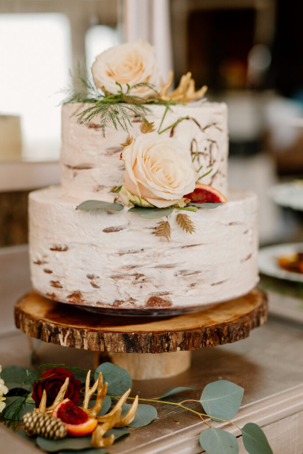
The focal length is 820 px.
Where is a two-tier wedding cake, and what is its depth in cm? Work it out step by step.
Position in the image: (141, 196)
Endpoints: (129, 43), (152, 307)
Size in pixels = √((152 − 129)² + (307 − 43)²) = 265 px
Actual size ≈ 29.9 cm
Depth = focal length × actual size ÷ size in pixels = 820 × 29.9 ÷ 265 = 92.5 cm
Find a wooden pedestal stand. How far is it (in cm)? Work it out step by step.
Position in the image: (142, 332)
Endpoints: (17, 326), (262, 323)
Size in pixels = √((262 − 17)² + (326 − 323)²) = 245 px
Actual size ≈ 28.3 cm
Depth = focal length × actual size ÷ size in pixels = 820 × 28.3 ÷ 245 = 94.7 cm
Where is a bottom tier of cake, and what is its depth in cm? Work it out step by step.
Position in the image: (139, 254)
Endpoints: (31, 250), (256, 258)
Size in pixels = √((256 − 31)² + (258 − 250)²) = 225 px
Actual size ≈ 25.5 cm
Depth = focal length × actual size ÷ size in pixels = 820 × 25.5 ÷ 225 = 92.9 cm
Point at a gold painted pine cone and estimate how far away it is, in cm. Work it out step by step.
Position in the image: (44, 425)
Endpoints: (23, 419), (67, 432)
Size in pixels = √((67 − 23)² + (432 − 419)²) = 46 px
Actual size ≈ 4.5 cm
Depth = focal length × actual size ÷ size in pixels = 820 × 4.5 ÷ 46 = 80.2 cm
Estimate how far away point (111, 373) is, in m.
0.915
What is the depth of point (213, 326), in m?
0.928
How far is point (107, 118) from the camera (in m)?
0.918
